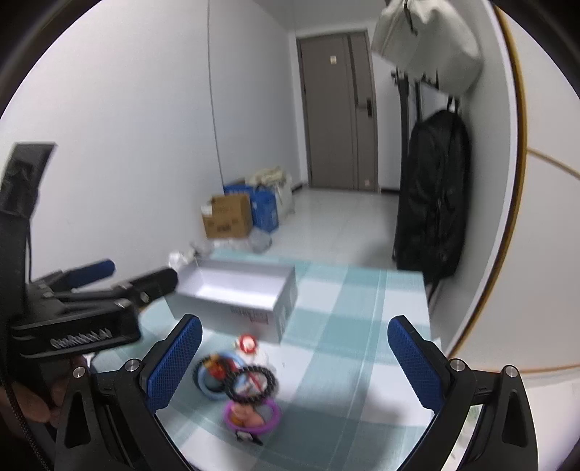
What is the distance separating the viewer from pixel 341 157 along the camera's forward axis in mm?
2391

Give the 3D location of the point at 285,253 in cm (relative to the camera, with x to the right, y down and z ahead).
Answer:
(-5.7, 1.3, 133.8)

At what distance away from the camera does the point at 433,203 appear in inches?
16.22

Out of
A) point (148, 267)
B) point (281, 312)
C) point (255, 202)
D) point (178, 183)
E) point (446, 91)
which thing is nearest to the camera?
point (281, 312)

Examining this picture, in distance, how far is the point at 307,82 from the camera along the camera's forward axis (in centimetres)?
206.5

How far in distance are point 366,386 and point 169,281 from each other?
0.214 m

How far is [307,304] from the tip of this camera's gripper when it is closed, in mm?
209

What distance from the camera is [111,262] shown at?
170 mm

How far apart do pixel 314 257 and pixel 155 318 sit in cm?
103.8

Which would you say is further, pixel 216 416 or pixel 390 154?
pixel 390 154

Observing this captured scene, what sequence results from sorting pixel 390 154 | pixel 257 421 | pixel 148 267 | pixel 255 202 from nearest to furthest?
1. pixel 257 421
2. pixel 148 267
3. pixel 255 202
4. pixel 390 154

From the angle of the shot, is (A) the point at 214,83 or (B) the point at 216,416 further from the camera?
(A) the point at 214,83

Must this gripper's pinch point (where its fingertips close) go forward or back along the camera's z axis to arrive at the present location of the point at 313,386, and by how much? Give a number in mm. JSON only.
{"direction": "forward", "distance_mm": 81}

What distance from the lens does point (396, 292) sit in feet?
1.082

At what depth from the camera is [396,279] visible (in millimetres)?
359

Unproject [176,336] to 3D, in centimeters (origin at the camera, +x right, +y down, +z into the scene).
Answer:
(-4.9, 3.5, 7.9)

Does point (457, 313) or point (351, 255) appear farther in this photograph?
point (351, 255)

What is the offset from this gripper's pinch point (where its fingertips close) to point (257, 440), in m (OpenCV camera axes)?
(-0.036, 0.137, 0.019)

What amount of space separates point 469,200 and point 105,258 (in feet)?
4.347

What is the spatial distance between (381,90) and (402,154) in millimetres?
1658

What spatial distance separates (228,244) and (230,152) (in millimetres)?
717

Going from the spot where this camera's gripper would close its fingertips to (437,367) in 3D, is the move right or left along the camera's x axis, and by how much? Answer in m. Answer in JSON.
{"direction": "right", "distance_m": 0.050}

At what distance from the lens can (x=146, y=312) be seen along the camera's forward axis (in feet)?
1.054

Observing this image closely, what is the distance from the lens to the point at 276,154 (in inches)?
80.44

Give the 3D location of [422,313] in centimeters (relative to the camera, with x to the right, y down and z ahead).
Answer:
(18.5, 9.0, 28.0)

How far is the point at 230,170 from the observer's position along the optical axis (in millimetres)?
1486

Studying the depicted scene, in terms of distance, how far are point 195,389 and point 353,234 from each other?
1.412m
